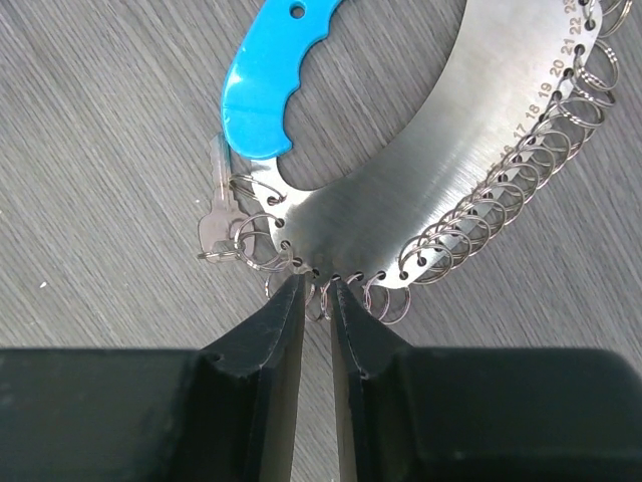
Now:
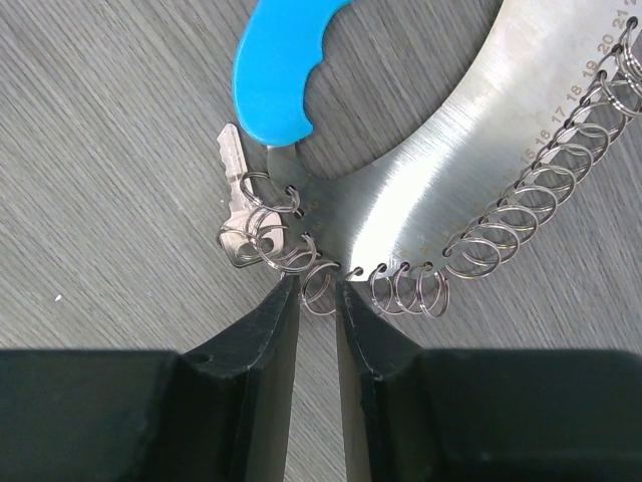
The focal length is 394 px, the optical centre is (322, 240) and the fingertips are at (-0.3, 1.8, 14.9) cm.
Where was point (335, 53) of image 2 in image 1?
[304, 74]
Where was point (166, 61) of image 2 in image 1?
[156, 77]
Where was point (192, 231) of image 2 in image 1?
[168, 227]
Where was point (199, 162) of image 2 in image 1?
[179, 164]
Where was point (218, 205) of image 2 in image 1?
[193, 204]
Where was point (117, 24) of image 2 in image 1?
[119, 46]
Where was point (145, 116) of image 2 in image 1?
[136, 123]
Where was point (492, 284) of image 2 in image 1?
[456, 296]
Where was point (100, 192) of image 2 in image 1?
[91, 188]
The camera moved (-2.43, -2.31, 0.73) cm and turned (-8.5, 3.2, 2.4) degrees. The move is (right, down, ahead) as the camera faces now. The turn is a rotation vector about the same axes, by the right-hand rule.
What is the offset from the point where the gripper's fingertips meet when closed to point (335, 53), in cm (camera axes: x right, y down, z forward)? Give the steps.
In image 1: (304, 74)
Lens distortion: small
With the camera's turn undone = (304, 74) rotated by (8.5, -3.2, -2.4) degrees = (271, 0)
Disparity in x = 271 − 335 = -64 px
Pixels from centre = 271 − 322 = -51 px
Depth = (focal length × move right − pixels from centre × move ahead) / disparity = (394 × (-2.43) − (-51) × 0.73) / (-64) = (-957.42 − (-37.23)) / (-64) = -920.19 / (-64) = 14.4 cm
Right of the camera = (x − centre x) × depth / focal length = (335 − 322) × 14.4 / 394 = 0.5 cm
Down from the camera = (y − centre y) × depth / focal length = (53 − 240) × 14.4 / 394 = -6.8 cm
From the fingertips = (right, down, depth) − fingertips = (0.5, -6.8, 14.4) − (-0.3, 1.8, 14.9) = (0.8, -8.6, -0.5) cm
Between the fingers? no
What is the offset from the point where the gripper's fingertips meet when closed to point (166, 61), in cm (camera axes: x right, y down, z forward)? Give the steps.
In image 1: (156, 77)
Lens distortion: small
With the camera's turn undone = (156, 77) rotated by (8.5, -3.2, -2.4) degrees = (106, 6)
Disparity in x = 106 − 166 = -60 px
Pixels from centre = 106 − 322 = -216 px
Depth = (focal length × move right − pixels from centre × move ahead) / disparity = (394 × (-2.43) − (-216) × 0.73) / (-60) = (-957.42 − (-157.68)) / (-60) = -799.74 / (-60) = 13.3 cm
Right of the camera = (x − centre x) × depth / focal length = (166 − 322) × 13.3 / 394 = -5.3 cm
Down from the camera = (y − centre y) × depth / focal length = (61 − 240) × 13.3 / 394 = -6.0 cm
From the fingertips = (right, down, depth) − fingertips = (-5.3, -6.0, 13.3) − (-0.3, 1.8, 14.9) = (-5.0, -7.8, -1.6) cm
Between the fingers? no
